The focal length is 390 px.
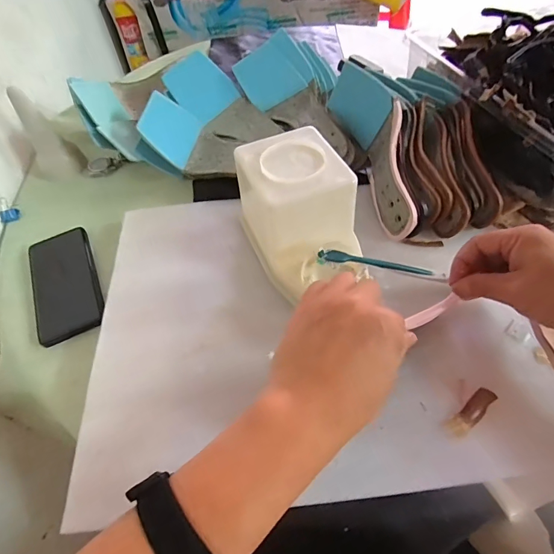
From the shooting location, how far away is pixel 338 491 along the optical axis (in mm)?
321

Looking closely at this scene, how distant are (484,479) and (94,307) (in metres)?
0.429

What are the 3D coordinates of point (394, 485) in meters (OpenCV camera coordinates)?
(0.095, 0.169, 0.320)

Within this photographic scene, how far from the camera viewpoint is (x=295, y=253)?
40.9 centimetres

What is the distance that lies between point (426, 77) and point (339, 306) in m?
0.410

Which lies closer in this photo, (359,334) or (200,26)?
(359,334)

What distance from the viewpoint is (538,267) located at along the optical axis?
32.5 centimetres

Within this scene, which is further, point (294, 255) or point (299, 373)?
point (294, 255)

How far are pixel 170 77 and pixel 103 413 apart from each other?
45.9 cm

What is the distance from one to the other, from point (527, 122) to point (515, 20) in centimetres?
16.9

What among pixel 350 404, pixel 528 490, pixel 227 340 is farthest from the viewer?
pixel 227 340

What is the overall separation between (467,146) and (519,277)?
21.2 cm

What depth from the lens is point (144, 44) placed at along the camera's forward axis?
1.041 meters

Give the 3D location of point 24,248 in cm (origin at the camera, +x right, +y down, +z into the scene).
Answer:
(-33.9, -3.8, 53.1)

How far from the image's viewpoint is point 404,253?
0.469 m

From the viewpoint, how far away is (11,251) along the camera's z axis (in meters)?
0.538

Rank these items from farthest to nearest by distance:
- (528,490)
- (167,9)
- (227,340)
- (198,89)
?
(167,9) → (198,89) → (227,340) → (528,490)

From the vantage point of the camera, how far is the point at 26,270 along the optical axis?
510 mm

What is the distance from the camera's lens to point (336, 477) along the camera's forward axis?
0.326m

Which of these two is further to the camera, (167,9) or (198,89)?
(167,9)

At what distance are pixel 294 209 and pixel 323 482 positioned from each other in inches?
9.77

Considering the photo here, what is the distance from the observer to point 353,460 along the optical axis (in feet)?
1.088

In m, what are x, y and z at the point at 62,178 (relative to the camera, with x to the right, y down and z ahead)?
(-0.335, -0.154, 0.618)
